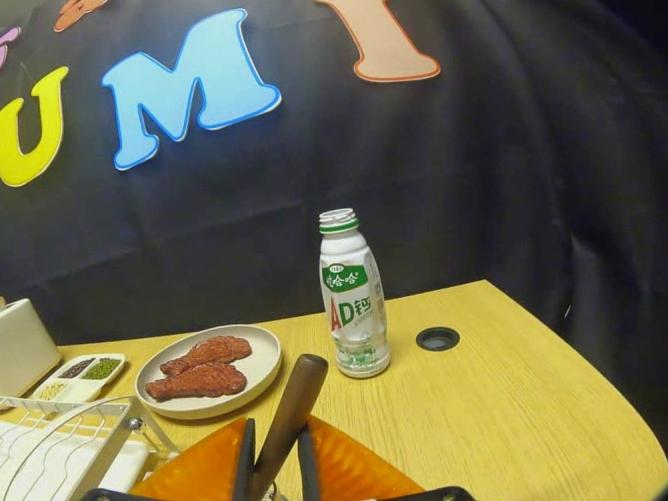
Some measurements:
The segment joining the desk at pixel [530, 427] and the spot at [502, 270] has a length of 42 cm.
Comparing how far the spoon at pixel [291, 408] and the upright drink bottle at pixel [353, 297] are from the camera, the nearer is the spoon.
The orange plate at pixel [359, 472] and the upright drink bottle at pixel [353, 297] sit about 23 cm from each other.
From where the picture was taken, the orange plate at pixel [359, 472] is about 8 cm away.
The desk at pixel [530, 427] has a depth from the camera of 20 cm.
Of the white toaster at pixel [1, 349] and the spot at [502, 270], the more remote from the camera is the spot at [502, 270].
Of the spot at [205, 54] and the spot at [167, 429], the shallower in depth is the spot at [167, 429].
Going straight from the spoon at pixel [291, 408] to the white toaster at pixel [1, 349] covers 57 cm.
